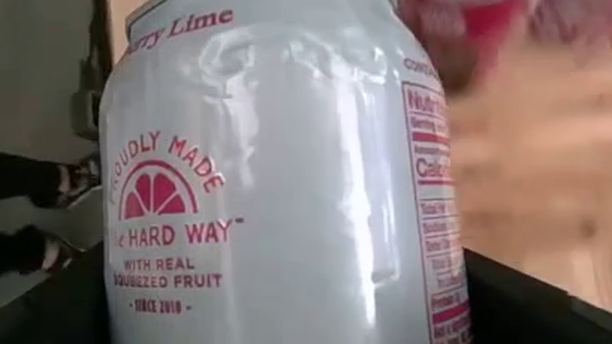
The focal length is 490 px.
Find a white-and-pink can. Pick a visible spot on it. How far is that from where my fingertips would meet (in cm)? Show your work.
Where the fingertips would meet: at (291, 253), depth ≈ 10.9 cm
White-and-pink can: at (280, 186), depth ≈ 6.8 cm
Ahead = object depth − fingertip depth = 6.8 − 10.9 = -4.1 cm
Right of the fingertips ≈ -0.5 cm
Down from the fingertips ≈ -1.6 cm
Distance = √(ahead² + right² + down²) = √((-4.1)² + (-0.5)² + (-1.6)²) = 4.4 cm
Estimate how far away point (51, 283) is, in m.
0.08
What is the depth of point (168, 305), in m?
0.07
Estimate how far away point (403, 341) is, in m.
0.07
